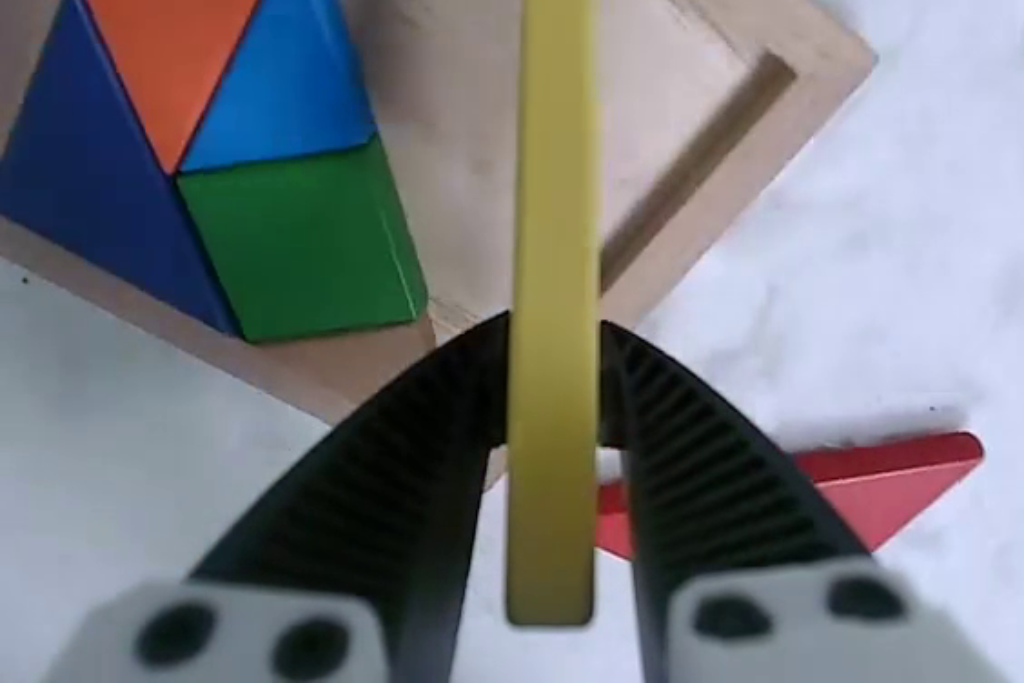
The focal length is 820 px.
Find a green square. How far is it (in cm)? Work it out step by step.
Position in the image: (304, 237)
Opposite edges: (213, 263), (405, 226)
Span in pixels = √((405 - 213)² + (263 - 226)²) = 196 px
True span ≈ 3.7 cm
Distance = focal length · true span / span in pixels = 820 · 3.7 / 196 = 15.5 cm
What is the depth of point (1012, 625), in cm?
20.9
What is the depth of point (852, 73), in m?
0.14
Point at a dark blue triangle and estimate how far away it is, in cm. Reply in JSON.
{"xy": [86, 184], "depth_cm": 14.9}
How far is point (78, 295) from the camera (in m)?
0.16
